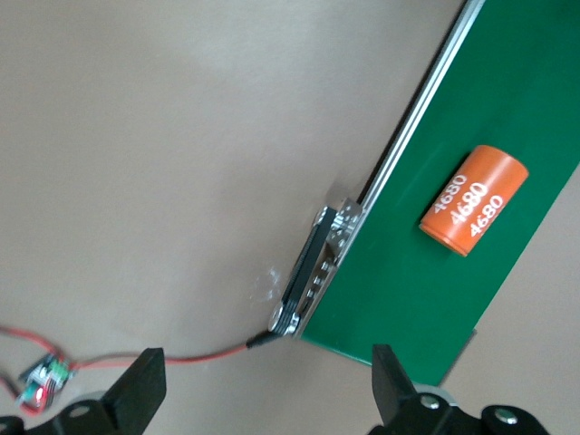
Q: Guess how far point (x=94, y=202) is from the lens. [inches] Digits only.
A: 13.5
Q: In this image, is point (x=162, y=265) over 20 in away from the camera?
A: No.
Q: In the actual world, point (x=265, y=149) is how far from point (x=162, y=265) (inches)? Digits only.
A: 6.3
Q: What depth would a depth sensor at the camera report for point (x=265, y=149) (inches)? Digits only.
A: 13.6
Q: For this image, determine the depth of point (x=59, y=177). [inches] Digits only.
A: 13.2
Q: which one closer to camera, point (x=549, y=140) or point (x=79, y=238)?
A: point (x=549, y=140)
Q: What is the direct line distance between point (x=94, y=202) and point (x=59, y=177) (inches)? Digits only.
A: 1.5
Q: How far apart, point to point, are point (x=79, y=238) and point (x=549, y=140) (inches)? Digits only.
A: 17.5
